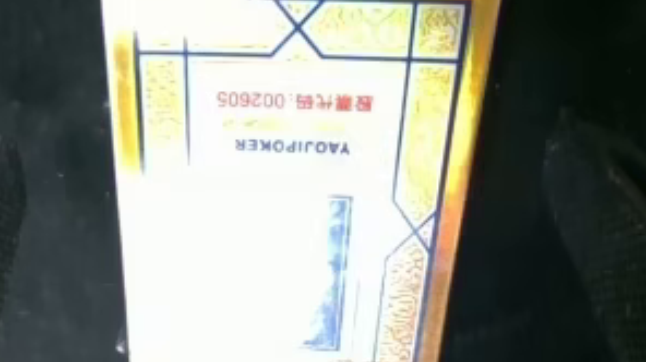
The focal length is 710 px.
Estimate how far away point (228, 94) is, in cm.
11.4
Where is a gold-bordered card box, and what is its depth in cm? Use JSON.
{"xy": [293, 186], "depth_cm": 12.0}
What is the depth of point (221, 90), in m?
0.113
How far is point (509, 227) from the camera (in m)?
0.141
